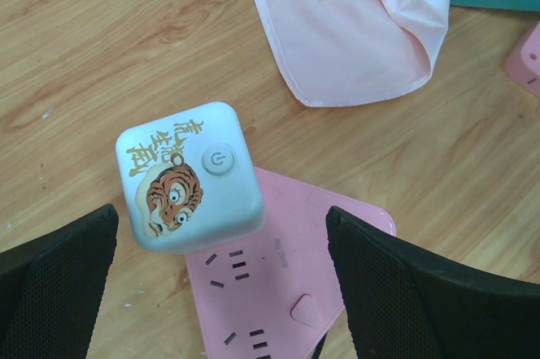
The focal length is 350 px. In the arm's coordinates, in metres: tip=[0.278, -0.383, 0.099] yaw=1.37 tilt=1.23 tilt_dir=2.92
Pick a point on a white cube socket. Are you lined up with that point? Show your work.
White cube socket: at (190, 183)
Spot straight below the gripper: (220, 211)
Error right in the picture ≈ -0.012 m
Error up in the picture ≈ 0.010 m
Picture right, in the arm's axes = (cos(yaw), sin(yaw)) = (cos(1.37), sin(1.37)) = (0.199, 0.980)
Picture up, in the arm's axes = (-sin(yaw), cos(yaw)) = (-0.980, 0.199)
Move = error right × picture right + error up × picture up = -0.012 × (0.199, 0.980) + 0.010 × (-0.980, 0.199) = (-0.012, -0.010) m
Goal = tip + move = (0.278, -0.383) + (-0.012, -0.010) = (0.266, -0.393) m
Length of the move = √((-0.012)² + (-0.010)²) = 0.016 m
Lined up (within 0.02 m)? 0.016 < 0.02, so yes
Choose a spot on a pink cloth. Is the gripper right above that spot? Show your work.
Pink cloth: at (355, 21)
Spot straight below the gripper: (220, 211)
Error right in the picture ≈ 0.109 m
Error up in the picture ≈ 0.175 m
Picture right, in the arm's axes = (cos(yaw), sin(yaw)) = (cos(1.37), sin(1.37)) = (0.199, 0.980)
Picture up, in the arm's axes = (-sin(yaw), cos(yaw)) = (-0.980, 0.199)
Move = error right × picture right + error up × picture up = 0.109 × (0.199, 0.980) + 0.175 × (-0.980, 0.199) = (-0.150, 0.142) m
Goal = tip + move = (0.278, -0.383) + (-0.150, 0.142) = (0.128, -0.241) m
Length of the move = √((-0.150)² + 0.142²) = 0.207 m
Lined up (within 0.02 m)? 0.207 ≥ 0.02, so no
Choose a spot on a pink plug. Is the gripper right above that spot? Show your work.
Pink plug: at (533, 62)
Spot straight below the gripper: (220, 211)
Error right in the picture ≈ 0.242 m
Error up in the picture ≈ 0.139 m
Picture right, in the arm's axes = (cos(yaw), sin(yaw)) = (cos(1.37), sin(1.37)) = (0.199, 0.980)
Picture up, in the arm's axes = (-sin(yaw), cos(yaw)) = (-0.980, 0.199)
Move = error right × picture right + error up × picture up = 0.242 × (0.199, 0.980) + 0.139 × (-0.980, 0.199) = (-0.088, 0.265) m
Goal = tip + move = (0.278, -0.383) + (-0.088, 0.265) = (0.190, -0.118) m
Length of the move = √((-0.088)² + 0.265²) = 0.279 m
Lined up (within 0.02 m)? 0.279 ≥ 0.02, so no
